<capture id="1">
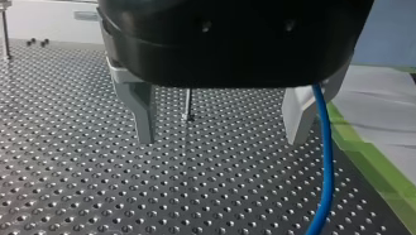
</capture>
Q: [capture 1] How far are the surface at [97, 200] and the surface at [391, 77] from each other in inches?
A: 29.1
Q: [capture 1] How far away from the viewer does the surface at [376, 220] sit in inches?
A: 14.4
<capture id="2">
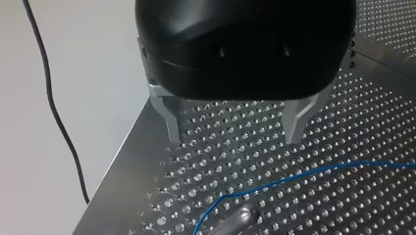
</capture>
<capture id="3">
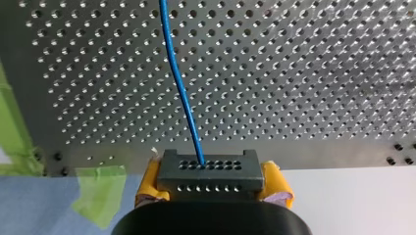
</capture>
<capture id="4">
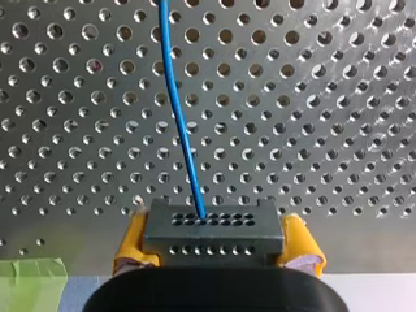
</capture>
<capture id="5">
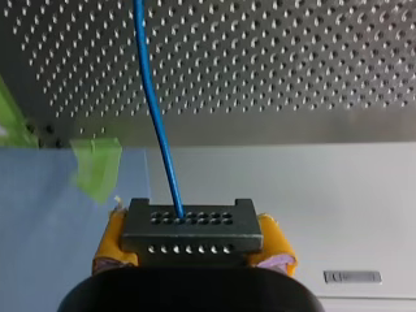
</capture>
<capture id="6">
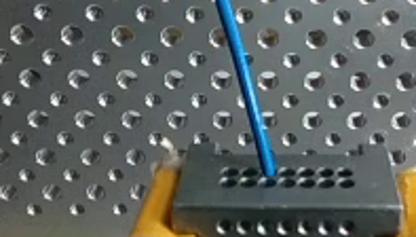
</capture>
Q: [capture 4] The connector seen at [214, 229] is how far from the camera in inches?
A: 4.6
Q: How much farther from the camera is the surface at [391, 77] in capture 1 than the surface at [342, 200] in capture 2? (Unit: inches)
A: 19.2
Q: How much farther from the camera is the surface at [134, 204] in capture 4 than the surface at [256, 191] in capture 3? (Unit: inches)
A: 7.0
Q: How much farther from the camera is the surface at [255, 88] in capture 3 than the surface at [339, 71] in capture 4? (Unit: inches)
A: 4.8
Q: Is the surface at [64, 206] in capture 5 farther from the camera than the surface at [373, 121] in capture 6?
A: Yes
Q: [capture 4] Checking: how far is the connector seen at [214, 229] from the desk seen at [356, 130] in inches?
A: 7.5
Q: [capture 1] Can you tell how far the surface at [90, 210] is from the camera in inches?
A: 13.3
